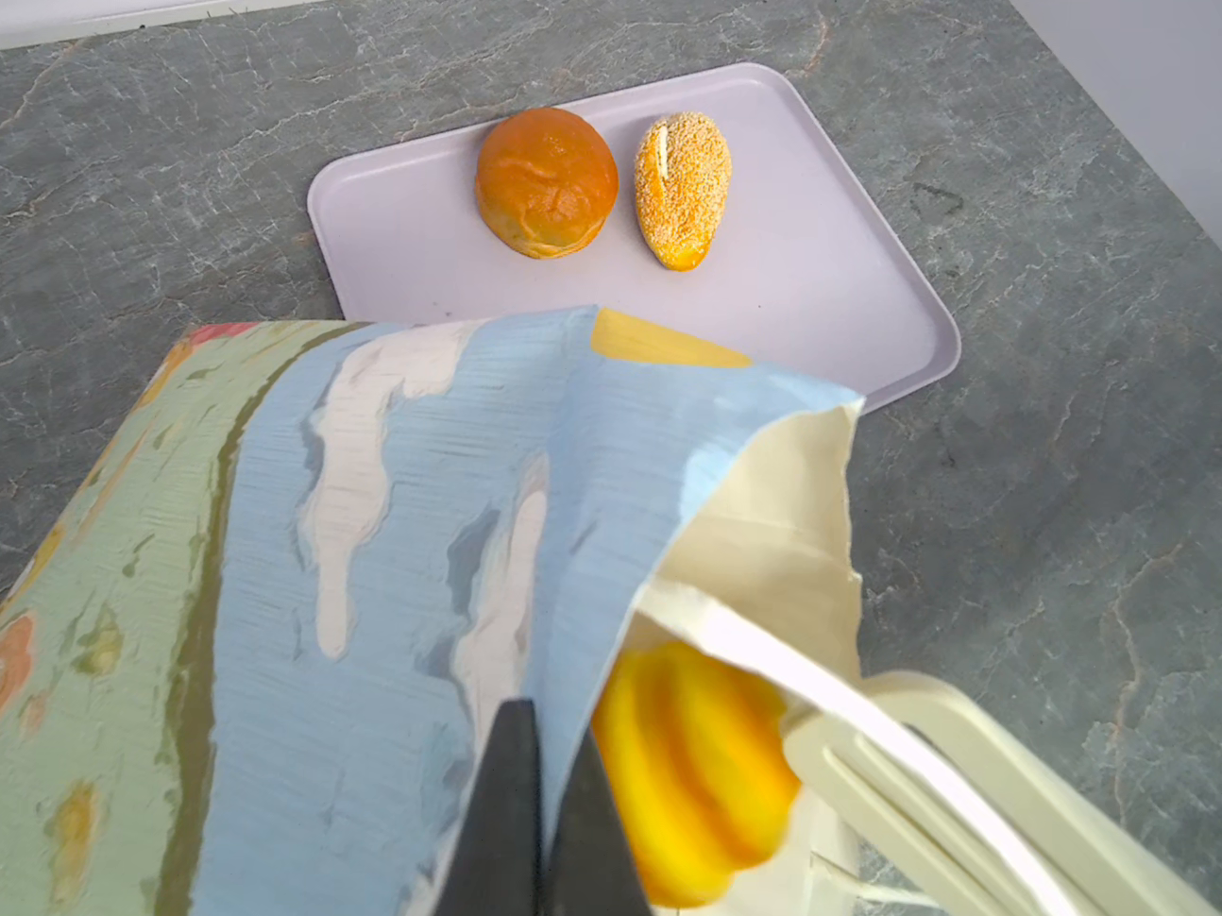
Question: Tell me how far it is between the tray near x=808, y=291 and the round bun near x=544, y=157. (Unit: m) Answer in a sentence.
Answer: The Euclidean distance from the tray near x=808, y=291 to the round bun near x=544, y=157 measures 0.202 m.

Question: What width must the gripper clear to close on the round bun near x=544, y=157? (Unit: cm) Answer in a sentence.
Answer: The round bun near x=544, y=157 measures 8.8 cm across.

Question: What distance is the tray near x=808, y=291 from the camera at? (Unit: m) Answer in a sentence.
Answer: From the lens, the tray near x=808, y=291 is about 0.439 m away.

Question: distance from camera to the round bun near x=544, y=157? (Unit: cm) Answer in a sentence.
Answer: In camera coordinates, the round bun near x=544, y=157 has a depth of 39.0 cm.

